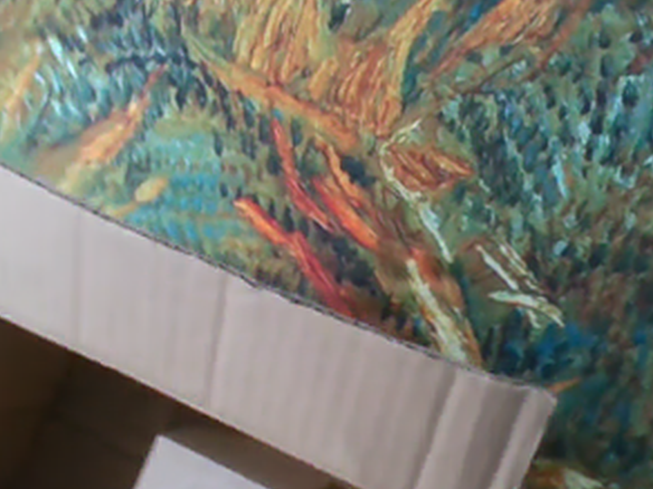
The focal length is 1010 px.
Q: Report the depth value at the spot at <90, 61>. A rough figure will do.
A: 47 cm, roughly.
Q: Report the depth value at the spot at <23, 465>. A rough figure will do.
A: 45 cm, roughly.
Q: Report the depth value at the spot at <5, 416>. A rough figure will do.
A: 42 cm, roughly.
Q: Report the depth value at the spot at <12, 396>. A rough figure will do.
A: 42 cm, roughly.
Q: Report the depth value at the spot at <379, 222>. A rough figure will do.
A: 43 cm, roughly.
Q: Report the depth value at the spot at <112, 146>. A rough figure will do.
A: 47 cm, roughly.
